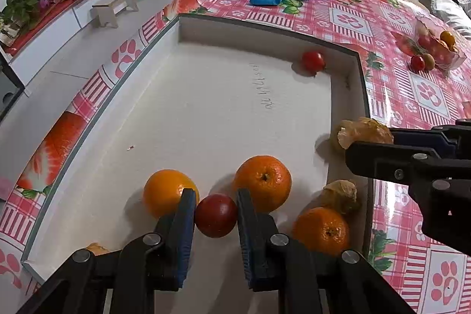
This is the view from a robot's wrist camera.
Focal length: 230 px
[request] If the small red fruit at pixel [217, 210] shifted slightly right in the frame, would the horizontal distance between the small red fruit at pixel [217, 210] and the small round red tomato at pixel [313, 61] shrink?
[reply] yes
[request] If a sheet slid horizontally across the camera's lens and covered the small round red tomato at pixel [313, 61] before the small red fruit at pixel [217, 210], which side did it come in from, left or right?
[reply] right
